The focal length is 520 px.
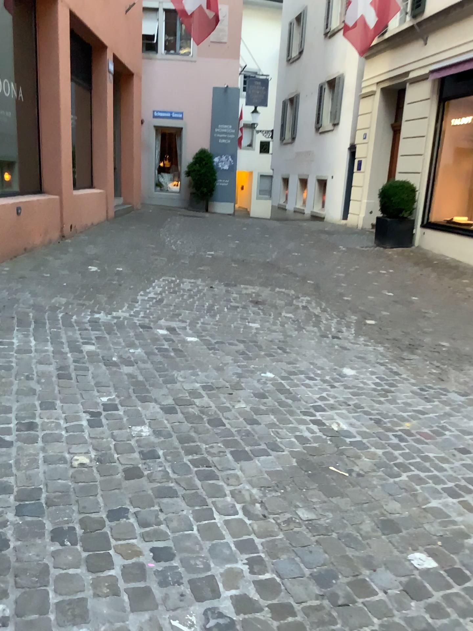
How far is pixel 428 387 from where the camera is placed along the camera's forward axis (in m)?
3.74

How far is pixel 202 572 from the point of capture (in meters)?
1.67

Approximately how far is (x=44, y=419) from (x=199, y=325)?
205cm

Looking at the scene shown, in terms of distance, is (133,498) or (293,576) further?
(133,498)

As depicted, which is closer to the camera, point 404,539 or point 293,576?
point 293,576

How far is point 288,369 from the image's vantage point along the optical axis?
367 centimetres

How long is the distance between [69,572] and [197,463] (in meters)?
0.81

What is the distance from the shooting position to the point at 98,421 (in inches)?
99.0

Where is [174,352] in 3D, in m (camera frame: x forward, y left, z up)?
(3.65, 0.42, -0.31)

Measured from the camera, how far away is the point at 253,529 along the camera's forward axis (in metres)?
1.92

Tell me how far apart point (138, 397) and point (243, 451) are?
71cm

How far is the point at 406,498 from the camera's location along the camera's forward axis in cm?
230

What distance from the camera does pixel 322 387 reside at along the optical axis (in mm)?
3467

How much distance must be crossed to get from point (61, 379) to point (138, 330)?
114 centimetres

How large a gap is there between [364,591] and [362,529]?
331mm

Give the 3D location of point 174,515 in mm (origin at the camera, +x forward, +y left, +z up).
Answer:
(1929, 223, -759)

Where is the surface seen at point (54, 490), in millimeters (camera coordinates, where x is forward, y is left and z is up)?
(1945, 672, -674)

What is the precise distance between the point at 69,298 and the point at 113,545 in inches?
124

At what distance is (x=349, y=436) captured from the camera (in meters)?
2.81

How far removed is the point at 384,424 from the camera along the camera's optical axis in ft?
9.95
